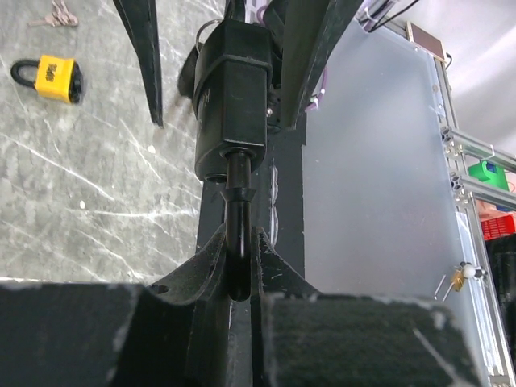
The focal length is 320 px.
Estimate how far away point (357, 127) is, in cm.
59.3
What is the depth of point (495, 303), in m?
0.624
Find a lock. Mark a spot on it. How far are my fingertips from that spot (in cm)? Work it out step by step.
Where the fingertips would meet: at (244, 233), depth ≈ 14.9 cm
Lock: at (58, 81), depth ≈ 35.0 cm
Ahead = object depth − fingertip depth = 35.0 − 14.9 = 20.1 cm
Right of the fingertips ≈ -21.7 cm
Down from the fingertips ≈ -14.6 cm
Straight-line distance = √(ahead² + right² + down²) = √(20.1² + (-21.7)² + (-14.6)²) = 33.0 cm
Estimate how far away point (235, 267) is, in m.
0.108
